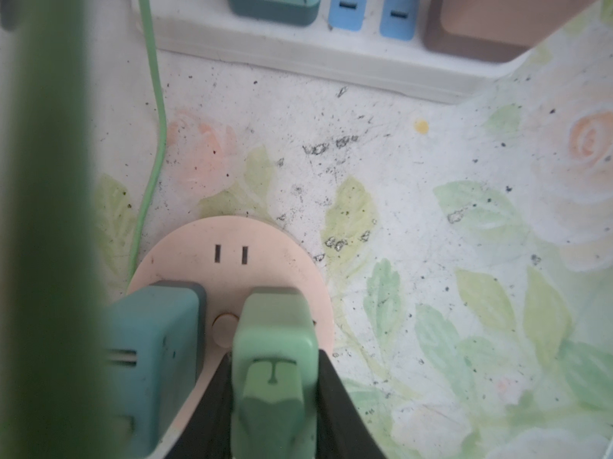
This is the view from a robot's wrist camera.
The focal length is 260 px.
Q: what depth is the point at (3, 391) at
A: Looks like 134 mm.
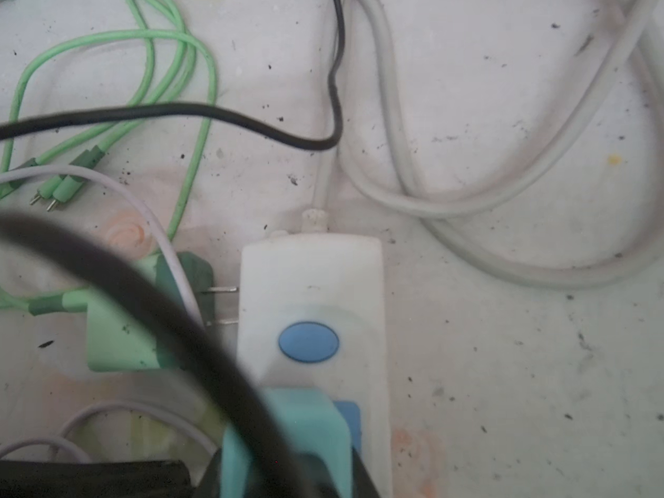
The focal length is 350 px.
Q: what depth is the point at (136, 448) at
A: Looks like 137 mm.
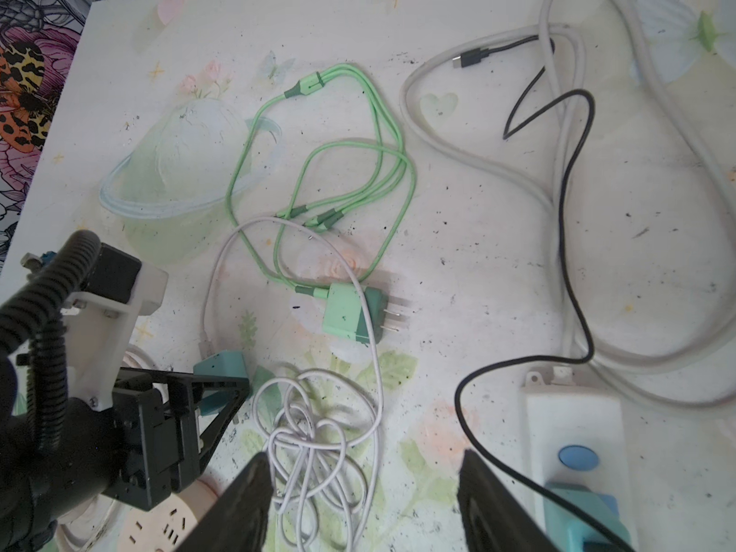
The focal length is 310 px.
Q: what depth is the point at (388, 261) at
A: Looks like 269 mm.
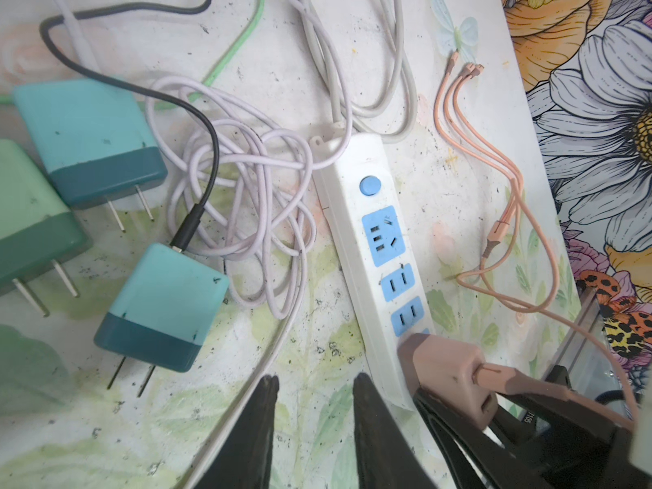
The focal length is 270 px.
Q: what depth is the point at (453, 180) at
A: Looks like 303 mm.
